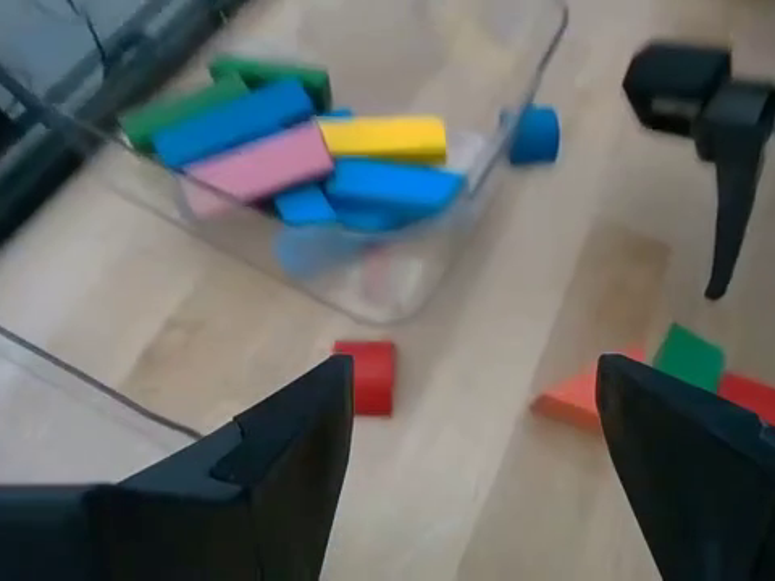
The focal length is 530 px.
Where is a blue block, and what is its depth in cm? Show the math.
Pixel: (275, 107)
Edge pixels: (157, 154), (307, 94)
Size in the image = √((307 - 157)² + (154 - 94)²) = 162 px
Actual size ≈ 9.0 cm
Distance = focal length × actual size / size in the image = 530 × 9.0 / 162 = 29.4 cm
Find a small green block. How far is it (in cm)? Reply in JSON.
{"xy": [260, 71], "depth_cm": 32.1}
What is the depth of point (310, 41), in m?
0.382
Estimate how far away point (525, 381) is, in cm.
26.7
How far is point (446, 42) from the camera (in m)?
0.385
